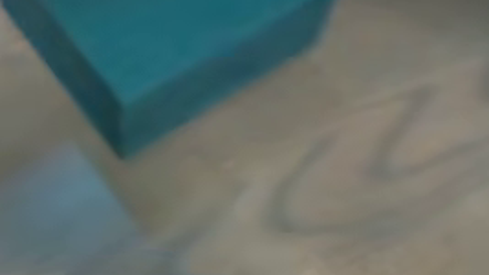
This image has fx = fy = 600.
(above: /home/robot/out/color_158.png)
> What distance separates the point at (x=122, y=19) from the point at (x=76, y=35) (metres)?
Around 0.034 m
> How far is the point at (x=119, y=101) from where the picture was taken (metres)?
Around 0.384 m
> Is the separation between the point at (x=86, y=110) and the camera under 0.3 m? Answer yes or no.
No
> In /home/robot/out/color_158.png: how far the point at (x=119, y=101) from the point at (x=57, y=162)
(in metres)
Around 0.097 m
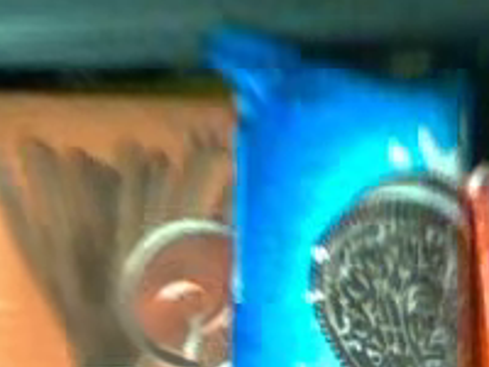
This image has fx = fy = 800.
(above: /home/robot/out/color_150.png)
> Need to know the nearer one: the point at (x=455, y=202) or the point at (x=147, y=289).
The point at (x=455, y=202)
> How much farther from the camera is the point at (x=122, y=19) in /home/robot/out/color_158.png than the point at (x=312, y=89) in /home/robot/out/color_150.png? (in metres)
0.273 m
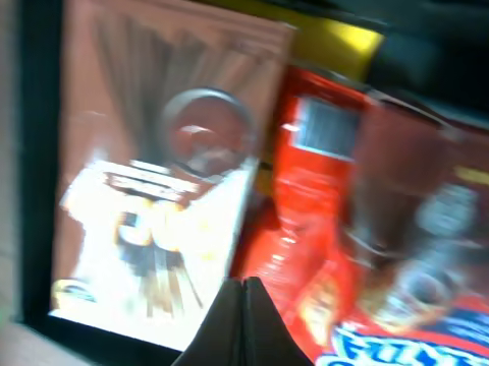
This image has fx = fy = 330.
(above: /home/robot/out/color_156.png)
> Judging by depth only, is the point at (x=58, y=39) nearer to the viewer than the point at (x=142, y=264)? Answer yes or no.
Yes
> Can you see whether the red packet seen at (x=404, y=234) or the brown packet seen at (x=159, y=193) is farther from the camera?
The brown packet
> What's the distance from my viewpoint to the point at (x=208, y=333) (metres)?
Around 0.063 m
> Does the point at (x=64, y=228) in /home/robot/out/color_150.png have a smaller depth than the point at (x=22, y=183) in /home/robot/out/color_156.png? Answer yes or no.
No
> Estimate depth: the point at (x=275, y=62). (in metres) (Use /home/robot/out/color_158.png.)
Around 0.507 m
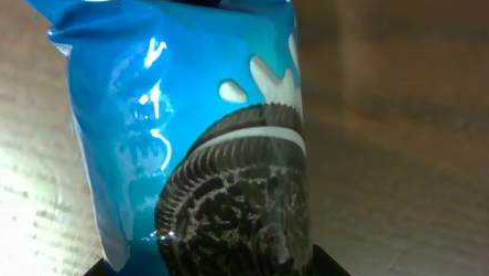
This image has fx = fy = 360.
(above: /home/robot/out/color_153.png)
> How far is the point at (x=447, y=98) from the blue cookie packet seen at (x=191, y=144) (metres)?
Around 0.086 m
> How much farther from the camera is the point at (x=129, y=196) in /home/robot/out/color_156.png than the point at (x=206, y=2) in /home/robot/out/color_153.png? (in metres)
0.067 m
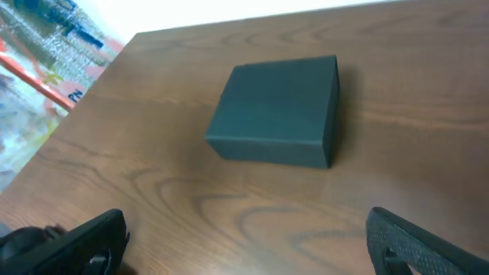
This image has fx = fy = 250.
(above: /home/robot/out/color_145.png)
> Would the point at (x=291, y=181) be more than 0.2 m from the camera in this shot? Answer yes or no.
Yes
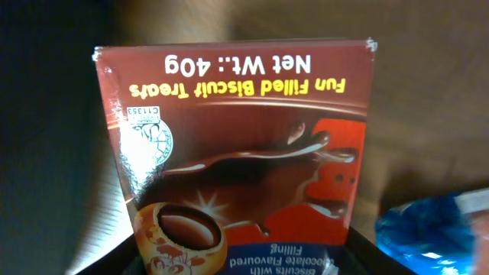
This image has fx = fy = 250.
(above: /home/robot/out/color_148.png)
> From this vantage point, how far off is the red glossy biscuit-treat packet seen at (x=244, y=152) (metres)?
Around 0.056 m
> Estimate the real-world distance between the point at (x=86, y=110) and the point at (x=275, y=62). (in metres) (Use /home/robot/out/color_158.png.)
Around 0.160 m
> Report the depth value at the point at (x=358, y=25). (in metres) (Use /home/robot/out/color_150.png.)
Around 0.138 m
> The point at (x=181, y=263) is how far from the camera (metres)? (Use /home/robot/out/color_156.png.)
Around 0.139 m
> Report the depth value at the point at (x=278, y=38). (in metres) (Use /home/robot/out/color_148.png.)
Around 0.127 m
